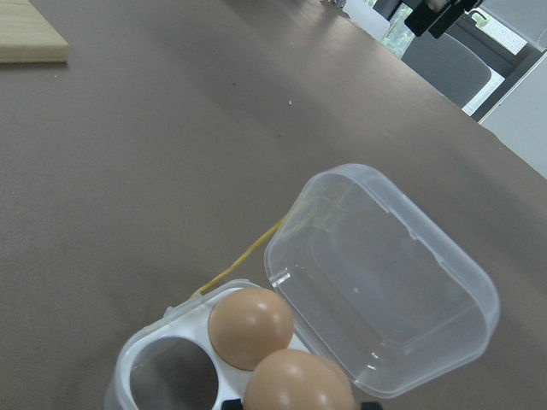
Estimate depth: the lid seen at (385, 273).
Somewhere near 21.9 centimetres.

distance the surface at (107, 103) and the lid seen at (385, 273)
Approximately 27.3 centimetres.

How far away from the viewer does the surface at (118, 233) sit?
It's roughly 25.9 centimetres from the lens.

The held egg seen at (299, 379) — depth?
Looks like 14.6 centimetres.

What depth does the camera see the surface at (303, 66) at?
Its depth is about 67.2 centimetres.

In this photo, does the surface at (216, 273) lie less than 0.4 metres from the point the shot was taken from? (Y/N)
Y

